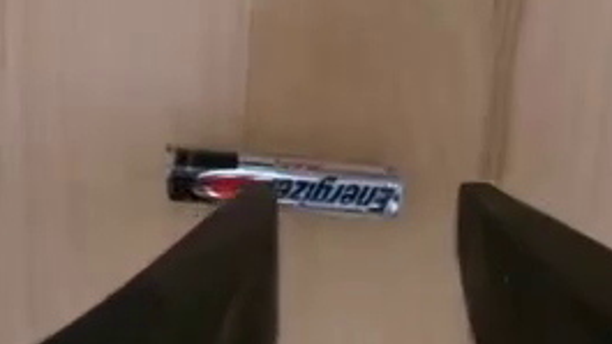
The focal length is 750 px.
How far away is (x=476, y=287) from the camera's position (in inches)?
3.91

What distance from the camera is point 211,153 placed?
140 millimetres

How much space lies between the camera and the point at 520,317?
86 mm

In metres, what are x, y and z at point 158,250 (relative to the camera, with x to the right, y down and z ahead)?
(-0.028, 0.015, 0.145)

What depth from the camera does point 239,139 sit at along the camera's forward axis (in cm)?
14.2

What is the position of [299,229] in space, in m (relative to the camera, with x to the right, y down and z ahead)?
(-0.001, 0.011, 0.145)

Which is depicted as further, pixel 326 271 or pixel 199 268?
pixel 326 271

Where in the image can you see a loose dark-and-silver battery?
[287, 192]

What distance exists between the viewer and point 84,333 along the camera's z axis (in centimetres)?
6.4

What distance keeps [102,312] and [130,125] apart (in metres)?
0.078

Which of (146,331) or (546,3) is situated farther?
(546,3)

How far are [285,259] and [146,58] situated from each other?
46mm

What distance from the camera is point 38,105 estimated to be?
5.51 inches

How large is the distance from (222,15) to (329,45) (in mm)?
21

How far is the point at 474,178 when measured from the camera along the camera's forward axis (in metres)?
0.144

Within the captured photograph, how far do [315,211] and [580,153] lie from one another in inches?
2.06

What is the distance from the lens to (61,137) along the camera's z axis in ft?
0.463

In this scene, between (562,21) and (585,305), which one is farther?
(562,21)
